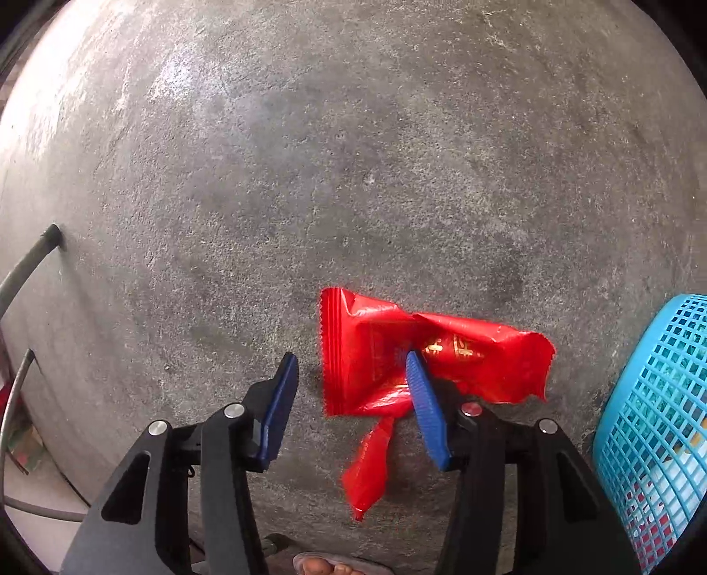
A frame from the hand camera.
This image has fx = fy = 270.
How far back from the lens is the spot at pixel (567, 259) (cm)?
It's 12.3 cm away.
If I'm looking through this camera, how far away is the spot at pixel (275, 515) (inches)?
Somewhere near 6.5 in.
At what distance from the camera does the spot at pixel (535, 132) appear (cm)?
11.2 cm or so.
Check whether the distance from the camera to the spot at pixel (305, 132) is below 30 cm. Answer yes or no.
Yes
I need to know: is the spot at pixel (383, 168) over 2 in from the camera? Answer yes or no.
Yes
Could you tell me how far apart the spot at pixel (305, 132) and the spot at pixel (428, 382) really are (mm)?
Estimated: 134 mm.
